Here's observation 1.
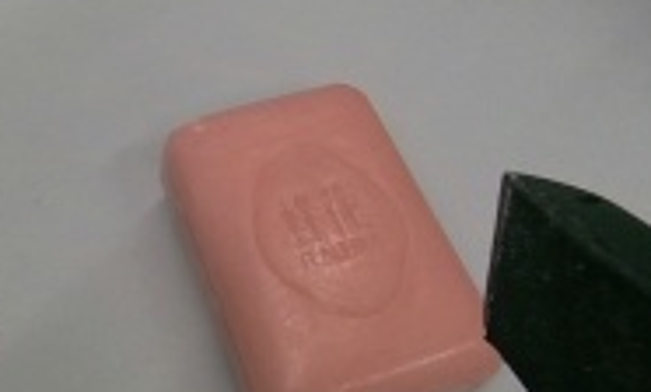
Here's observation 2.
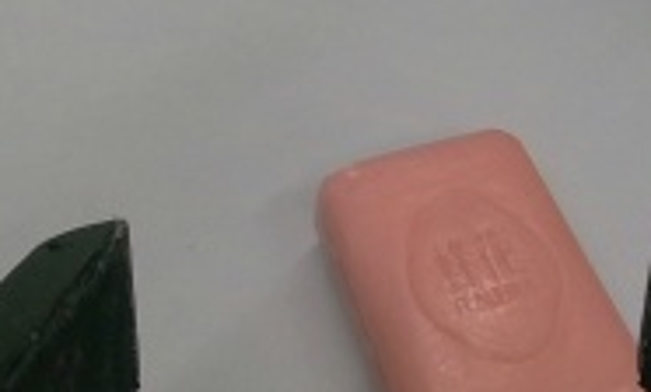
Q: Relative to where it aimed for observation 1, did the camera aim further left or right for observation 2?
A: left
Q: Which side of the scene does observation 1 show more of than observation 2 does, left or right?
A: right
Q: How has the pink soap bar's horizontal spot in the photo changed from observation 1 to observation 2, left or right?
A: right
